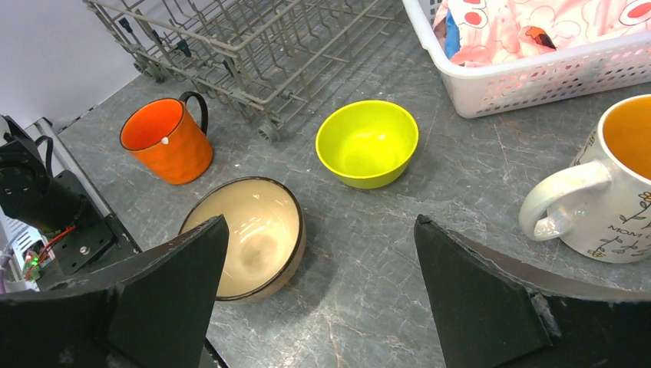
Operator: If the hand sits mid-frame, which side of it, left or right, has less room to spare because of the patterned mug @ (593, 197)?
Robot: right
Operator: Swiping the orange mug @ (159, 123) away from the gripper: left or right, from the camera's view?
Robot: left
Operator: To guard the orange mug @ (159, 123) against a sideways collision with the patterned mug @ (593, 197), on which side of the orange mug @ (159, 123) should a bumper go, left or right?
Robot: right
Operator: Suppose the patterned mug @ (593, 197) were placed in the orange mug @ (159, 123)'s spot. Would it appear larger in the camera image than it does now?
Robot: no
